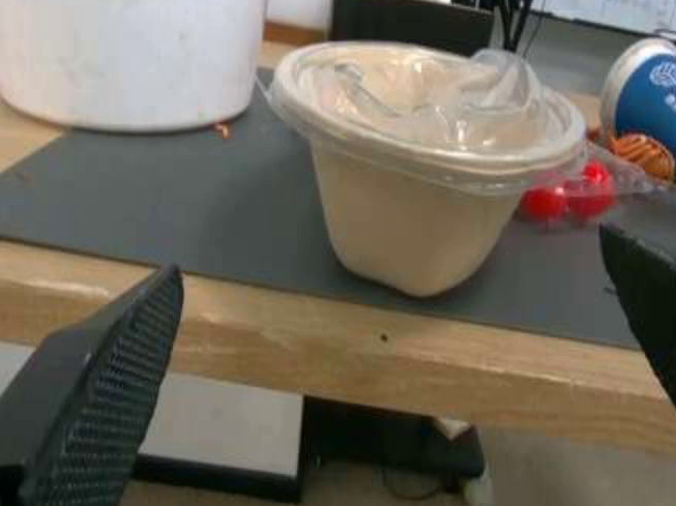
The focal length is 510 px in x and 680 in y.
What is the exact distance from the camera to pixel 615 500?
4.137 ft

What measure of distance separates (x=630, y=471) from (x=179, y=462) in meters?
1.15

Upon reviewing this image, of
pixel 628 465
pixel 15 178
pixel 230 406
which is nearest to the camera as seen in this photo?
pixel 15 178

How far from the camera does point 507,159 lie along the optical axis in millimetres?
167

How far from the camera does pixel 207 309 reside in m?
0.20

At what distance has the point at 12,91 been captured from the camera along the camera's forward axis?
1.080 ft

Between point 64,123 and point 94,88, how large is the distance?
30mm

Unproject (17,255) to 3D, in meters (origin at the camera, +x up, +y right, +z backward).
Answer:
(0.000, -0.134, -0.211)

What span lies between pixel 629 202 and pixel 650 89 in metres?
0.15

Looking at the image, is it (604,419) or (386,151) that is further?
(604,419)

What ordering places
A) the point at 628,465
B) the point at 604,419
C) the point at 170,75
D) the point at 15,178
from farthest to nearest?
the point at 628,465
the point at 170,75
the point at 15,178
the point at 604,419

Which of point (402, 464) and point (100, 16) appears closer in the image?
point (100, 16)

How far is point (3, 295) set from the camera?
19.7 cm

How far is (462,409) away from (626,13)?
282.4cm

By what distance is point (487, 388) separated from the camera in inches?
7.76

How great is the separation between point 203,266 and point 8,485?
155 millimetres

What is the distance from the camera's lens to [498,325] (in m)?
0.22

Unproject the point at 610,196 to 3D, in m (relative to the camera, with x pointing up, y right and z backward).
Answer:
(0.028, 0.176, -0.322)

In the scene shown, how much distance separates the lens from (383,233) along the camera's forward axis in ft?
0.67

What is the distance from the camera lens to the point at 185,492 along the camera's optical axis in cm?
108.8

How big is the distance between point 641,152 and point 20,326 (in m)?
0.42

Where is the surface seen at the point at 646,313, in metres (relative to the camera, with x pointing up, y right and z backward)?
(-0.009, 0.063, -0.102)

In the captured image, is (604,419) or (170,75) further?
(170,75)
